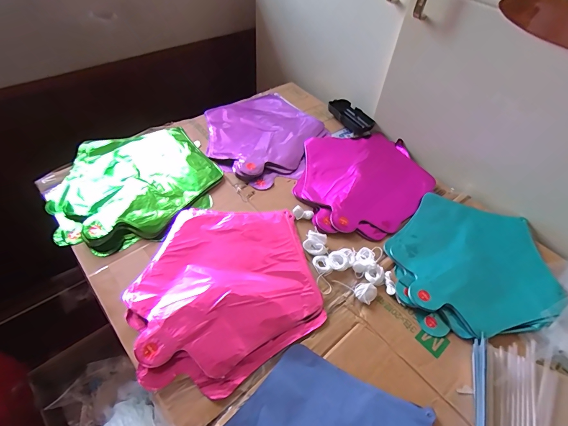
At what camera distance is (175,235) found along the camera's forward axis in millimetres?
478

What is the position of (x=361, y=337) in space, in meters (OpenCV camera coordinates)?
(0.096, 0.155, 0.406)

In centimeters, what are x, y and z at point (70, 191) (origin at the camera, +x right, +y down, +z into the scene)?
(-35.1, -3.5, 53.7)

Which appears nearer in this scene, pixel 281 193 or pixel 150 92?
pixel 281 193

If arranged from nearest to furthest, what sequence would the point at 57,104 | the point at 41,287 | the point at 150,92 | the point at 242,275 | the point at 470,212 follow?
the point at 242,275 < the point at 470,212 < the point at 57,104 < the point at 150,92 < the point at 41,287

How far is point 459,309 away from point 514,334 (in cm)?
7.7

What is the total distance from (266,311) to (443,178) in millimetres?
443

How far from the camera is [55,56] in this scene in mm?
973

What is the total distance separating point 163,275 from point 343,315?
0.244 metres

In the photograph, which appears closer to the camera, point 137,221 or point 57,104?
point 137,221

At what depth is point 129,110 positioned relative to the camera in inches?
42.37

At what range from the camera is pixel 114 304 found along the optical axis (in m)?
0.417

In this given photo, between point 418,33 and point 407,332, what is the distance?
467 mm

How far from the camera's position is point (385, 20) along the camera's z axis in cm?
77.3

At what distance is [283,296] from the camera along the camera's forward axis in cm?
42.4

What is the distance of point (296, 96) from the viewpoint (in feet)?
2.558

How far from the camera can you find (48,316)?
1.270m

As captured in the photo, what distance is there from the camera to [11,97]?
0.855 metres

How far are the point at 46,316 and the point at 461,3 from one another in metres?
1.590

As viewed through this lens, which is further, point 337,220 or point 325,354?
point 337,220

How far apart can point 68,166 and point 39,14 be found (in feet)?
1.645

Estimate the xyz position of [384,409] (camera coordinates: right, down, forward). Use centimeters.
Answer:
(10.9, 21.3, 35.2)

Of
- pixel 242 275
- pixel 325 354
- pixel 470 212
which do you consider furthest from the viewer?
pixel 470 212
